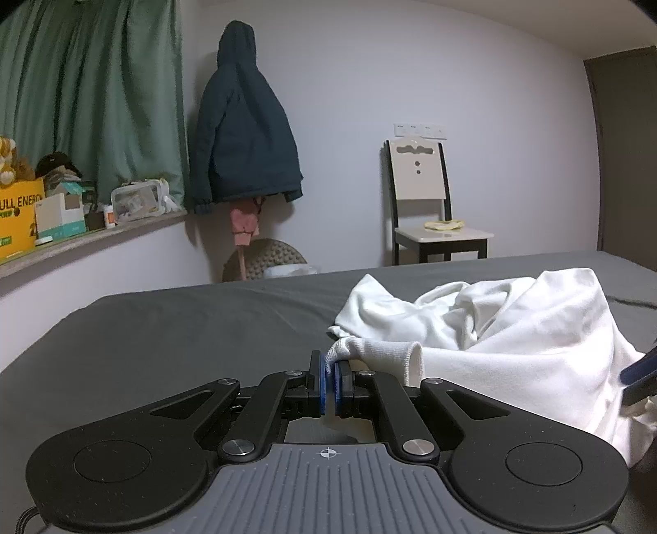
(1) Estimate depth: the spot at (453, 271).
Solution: 52.4 cm
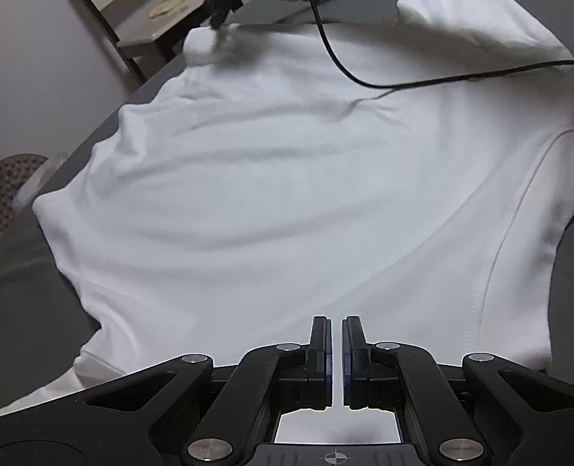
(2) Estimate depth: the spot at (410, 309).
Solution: 22.3 cm
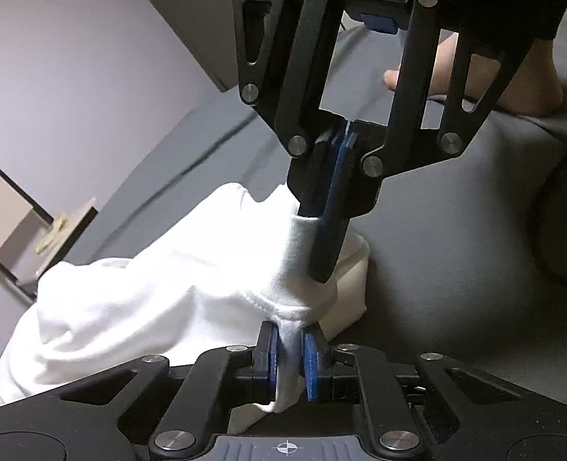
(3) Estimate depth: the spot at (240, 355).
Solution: 10.9 cm
